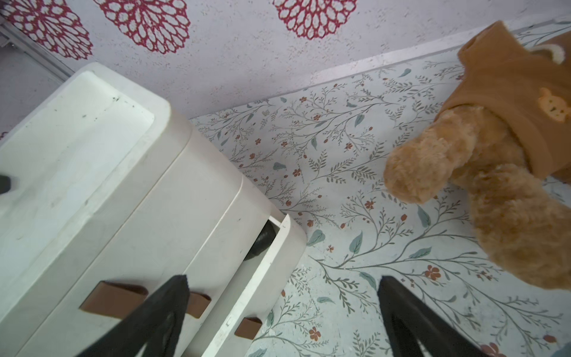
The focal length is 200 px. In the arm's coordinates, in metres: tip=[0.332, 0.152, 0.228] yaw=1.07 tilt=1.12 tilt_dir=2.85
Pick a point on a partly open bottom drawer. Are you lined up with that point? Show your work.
Partly open bottom drawer: at (277, 263)
Going straight down, the gripper lands at: (351, 312)
Gap right in the picture: about -0.074 m
Gap up in the picture: about 0.047 m
Picture right, in the arm's axes = (cos(yaw), sin(yaw)) = (cos(1.07), sin(1.07)) = (0.480, 0.877)
Picture up, in the arm's axes = (-sin(yaw), cos(yaw)) = (-0.877, 0.480)
Move = gap right * picture right + gap up * picture up = -0.074 * (0.480, 0.877) + 0.047 * (-0.877, 0.480) = (-0.077, -0.042) m
Target = tip + move = (0.332, 0.152) + (-0.077, -0.042) = (0.255, 0.110) m
Distance to move = sqrt((-0.077)^2 + (-0.042)^2) = 0.088 m
Lined up (within 0.02 m)? 0.088 >= 0.02, so no
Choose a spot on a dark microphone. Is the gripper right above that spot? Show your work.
Dark microphone: at (263, 241)
Going straight down, the gripper lands at: (351, 312)
Gap right in the picture: about -0.095 m
Gap up in the picture: about 0.076 m
Picture right, in the arm's axes = (cos(yaw), sin(yaw)) = (cos(1.07), sin(1.07)) = (0.480, 0.877)
Picture up, in the arm's axes = (-sin(yaw), cos(yaw)) = (-0.877, 0.480)
Move = gap right * picture right + gap up * picture up = -0.095 * (0.480, 0.877) + 0.076 * (-0.877, 0.480) = (-0.112, -0.047) m
Target = tip + move = (0.332, 0.152) + (-0.112, -0.047) = (0.220, 0.105) m
Distance to move = sqrt((-0.112)^2 + (-0.047)^2) = 0.121 m
Lined up (within 0.02 m)? 0.121 >= 0.02, so no
